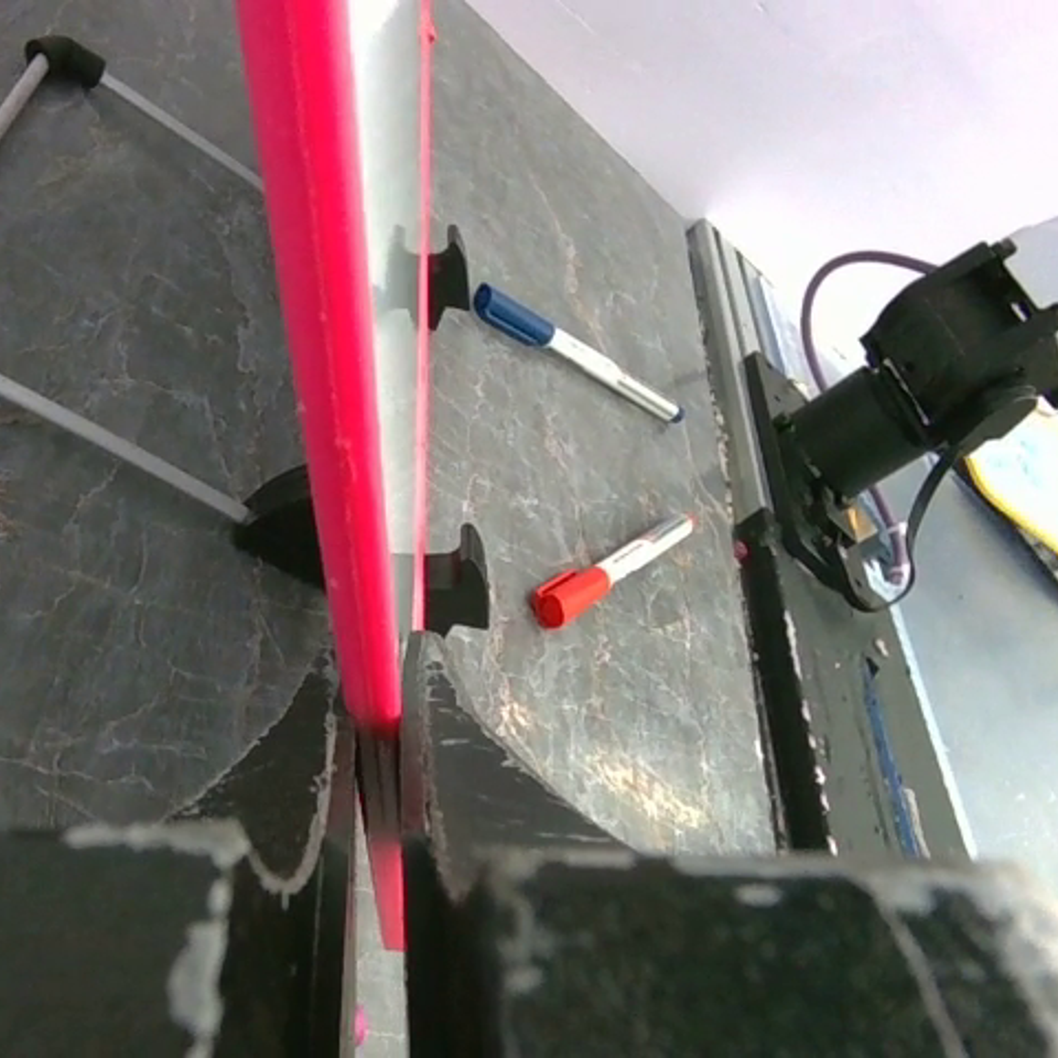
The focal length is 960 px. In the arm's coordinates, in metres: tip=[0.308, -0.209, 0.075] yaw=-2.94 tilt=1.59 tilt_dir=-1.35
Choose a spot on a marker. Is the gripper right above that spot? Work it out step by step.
Marker: at (494, 307)
Where the gripper would land: (178, 815)
Offset right in the picture ≈ 0.106 m
Offset up in the picture ≈ 0.258 m
Picture right, in the arm's axes = (cos(yaw), sin(yaw)) = (cos(-2.94), sin(-2.94)) = (-0.980, -0.200)
Picture up, in the arm's axes = (-sin(yaw), cos(yaw)) = (0.200, -0.980)
Move = offset right × picture right + offset up × picture up = 0.106 × (-0.980, -0.200) + 0.258 × (0.200, -0.980) = (-0.052, -0.274) m
Goal = tip + move = (0.308, -0.209) + (-0.052, -0.274) = (0.256, -0.483) m
Length of the move = √((-0.052)² + (-0.274)²) = 0.279 m
Lined up (within 0.02 m)? 0.279 ≥ 0.02, so no
